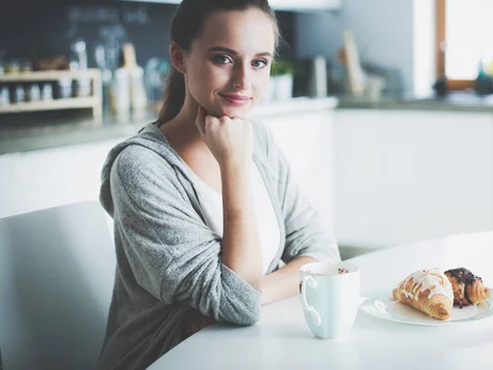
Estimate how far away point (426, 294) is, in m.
1.141
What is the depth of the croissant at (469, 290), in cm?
117.8
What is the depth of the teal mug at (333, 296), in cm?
104.3
